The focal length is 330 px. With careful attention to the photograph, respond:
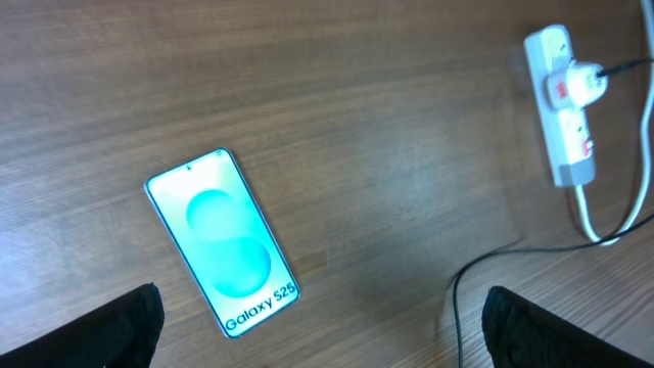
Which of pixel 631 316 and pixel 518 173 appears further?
pixel 631 316

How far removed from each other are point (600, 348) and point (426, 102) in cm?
32.7

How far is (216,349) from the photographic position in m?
0.27

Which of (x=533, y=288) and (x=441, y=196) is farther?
(x=533, y=288)

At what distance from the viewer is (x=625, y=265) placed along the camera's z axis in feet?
1.60

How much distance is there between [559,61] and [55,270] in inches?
21.99

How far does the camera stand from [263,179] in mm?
289

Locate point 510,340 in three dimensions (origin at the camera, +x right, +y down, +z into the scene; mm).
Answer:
(46, 39, 82)

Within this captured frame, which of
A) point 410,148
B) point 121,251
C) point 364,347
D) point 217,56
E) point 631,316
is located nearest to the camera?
point 121,251

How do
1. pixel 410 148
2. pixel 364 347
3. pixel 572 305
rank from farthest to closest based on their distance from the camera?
pixel 572 305 > pixel 410 148 > pixel 364 347

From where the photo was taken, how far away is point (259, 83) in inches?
11.45

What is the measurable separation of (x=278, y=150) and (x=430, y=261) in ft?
0.65

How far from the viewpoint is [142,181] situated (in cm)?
25.4

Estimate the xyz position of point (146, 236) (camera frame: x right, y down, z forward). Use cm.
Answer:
(-13.9, 4.0, 25.3)

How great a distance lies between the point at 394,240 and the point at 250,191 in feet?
0.50

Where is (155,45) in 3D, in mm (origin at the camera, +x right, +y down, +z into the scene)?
(-136, -111, 261)

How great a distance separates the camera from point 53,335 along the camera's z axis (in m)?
0.06

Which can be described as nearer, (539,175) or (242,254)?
(242,254)

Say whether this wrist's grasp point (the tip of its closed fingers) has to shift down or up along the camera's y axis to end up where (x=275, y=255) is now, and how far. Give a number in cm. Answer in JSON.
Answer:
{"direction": "down", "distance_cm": 2.6}

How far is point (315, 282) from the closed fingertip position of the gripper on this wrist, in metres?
0.21

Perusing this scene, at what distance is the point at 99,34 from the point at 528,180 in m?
0.47

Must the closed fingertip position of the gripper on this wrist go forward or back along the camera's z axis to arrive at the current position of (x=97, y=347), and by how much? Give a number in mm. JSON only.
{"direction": "back", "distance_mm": 26}

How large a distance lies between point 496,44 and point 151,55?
0.38 metres

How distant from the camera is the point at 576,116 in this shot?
41.7 cm

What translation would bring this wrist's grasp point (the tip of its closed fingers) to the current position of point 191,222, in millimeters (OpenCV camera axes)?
(-106, -5, 164)

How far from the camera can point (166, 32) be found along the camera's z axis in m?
0.26

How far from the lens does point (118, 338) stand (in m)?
0.07
